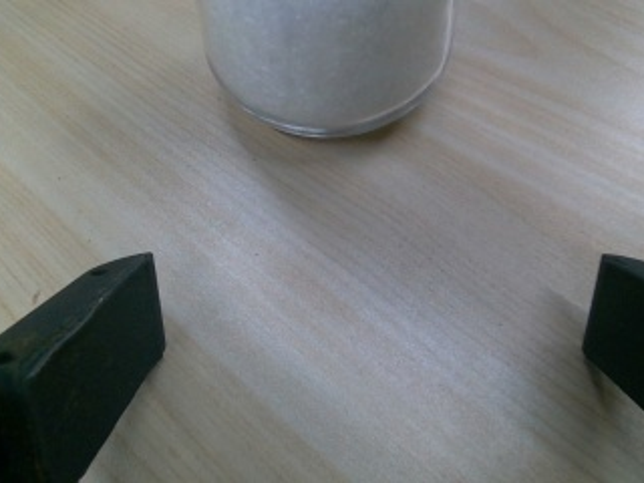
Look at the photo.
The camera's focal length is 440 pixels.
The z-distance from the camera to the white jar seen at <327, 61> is 5 inches.
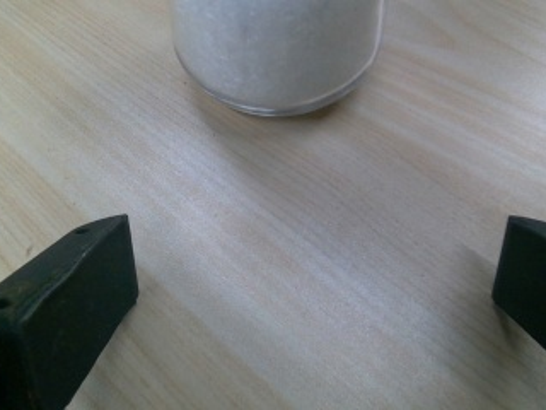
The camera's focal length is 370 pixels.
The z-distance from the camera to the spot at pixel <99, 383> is 4 inches.
